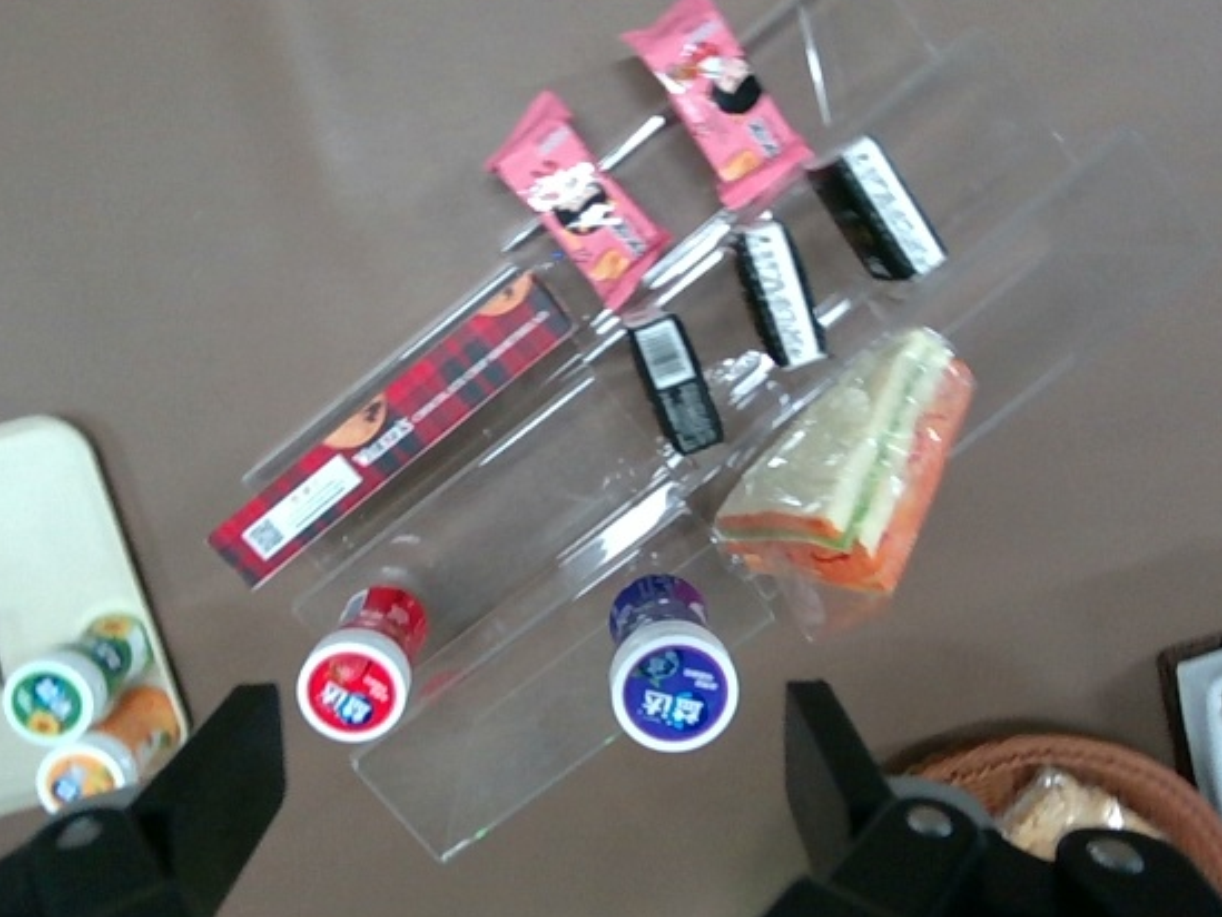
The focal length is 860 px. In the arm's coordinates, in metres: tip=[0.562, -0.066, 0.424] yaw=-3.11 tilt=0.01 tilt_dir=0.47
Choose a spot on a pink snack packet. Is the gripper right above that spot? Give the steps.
Pink snack packet: at (544, 161)
Going straight down, the gripper lands at: (589, 391)
Error right in the image ≈ -0.021 m
Error up in the image ≈ 0.142 m
Image right, in the arm's axes = (cos(yaw), sin(yaw)) = (cos(-3.11), sin(-3.11)) = (-1.000, -0.032)
Image up, in the arm's axes = (-sin(yaw), cos(yaw)) = (0.032, -1.000)
Move = error right · image right + error up · image up = -0.021 · (-1.000, -0.032) + 0.142 · (0.032, -1.000) = (0.026, -0.141) m
Goal = tip + move = (0.562, -0.066) + (0.026, -0.141) = (0.588, -0.207) m
Length of the move = √(0.026² + (-0.141)²) = 0.143 m
Lined up (within 0.02 m)? 0.143 ≥ 0.02, so no
